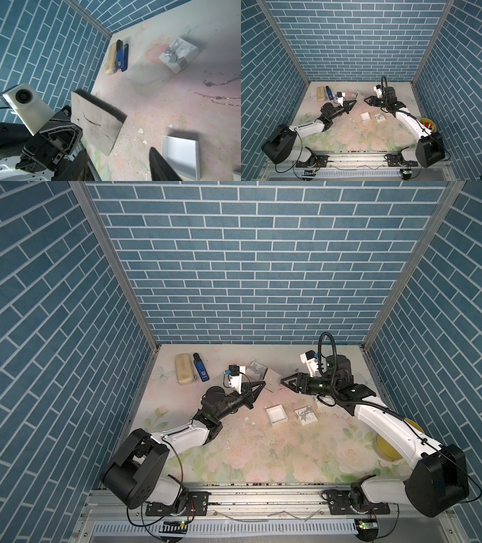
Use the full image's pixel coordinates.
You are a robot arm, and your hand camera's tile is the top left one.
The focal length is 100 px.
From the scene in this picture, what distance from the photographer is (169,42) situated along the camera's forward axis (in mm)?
384

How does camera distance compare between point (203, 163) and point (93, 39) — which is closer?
point (203, 163)

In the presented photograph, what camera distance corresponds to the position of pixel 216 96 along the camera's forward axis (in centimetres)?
24.6

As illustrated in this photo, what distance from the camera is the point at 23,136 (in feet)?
0.597

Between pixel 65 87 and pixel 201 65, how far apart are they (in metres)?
0.696

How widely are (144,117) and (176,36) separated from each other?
287 millimetres

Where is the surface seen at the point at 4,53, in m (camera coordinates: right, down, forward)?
(-0.566, -0.167, 0.471)

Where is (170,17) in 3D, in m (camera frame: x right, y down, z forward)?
(0.196, -0.267, 0.417)

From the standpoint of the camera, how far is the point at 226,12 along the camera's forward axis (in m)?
0.291

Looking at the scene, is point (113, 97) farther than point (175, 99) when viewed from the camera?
Yes

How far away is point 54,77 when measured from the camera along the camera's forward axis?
0.612 m

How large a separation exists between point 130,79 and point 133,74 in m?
0.022

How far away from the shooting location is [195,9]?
0.355 m

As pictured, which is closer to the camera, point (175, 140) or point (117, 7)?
point (175, 140)

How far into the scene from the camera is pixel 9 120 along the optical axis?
1.677 feet

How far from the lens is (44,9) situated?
537 millimetres

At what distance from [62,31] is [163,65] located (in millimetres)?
605

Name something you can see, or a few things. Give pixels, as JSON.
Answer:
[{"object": "chain", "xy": [218, 98]}]
